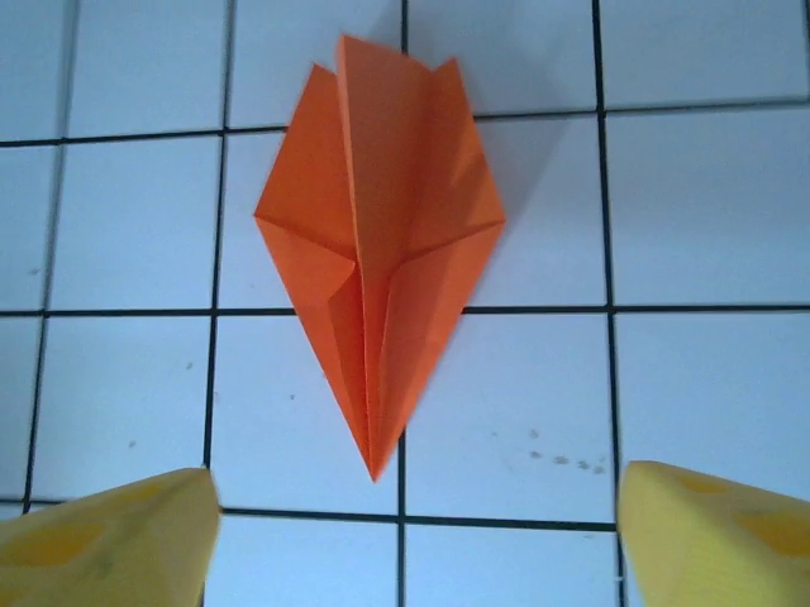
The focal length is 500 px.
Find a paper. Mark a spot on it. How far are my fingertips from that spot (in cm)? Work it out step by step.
Where the fingertips would meet: at (415, 493), depth ≈ 9.3 cm
Paper: at (381, 218), depth ≈ 22.3 cm
Forward = object depth − fingertip depth = 22.3 − 9.3 = 13.0 cm
Right of the fingertips ≈ -1.2 cm
Down from the fingertips ≈ -7.5 cm
Total distance = √(forward² + right² + down²) = √(13.0² + (-1.2)² + (-7.5)²) = 15.1 cm
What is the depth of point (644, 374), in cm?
23.2
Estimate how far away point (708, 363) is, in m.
0.229
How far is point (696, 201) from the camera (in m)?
0.238
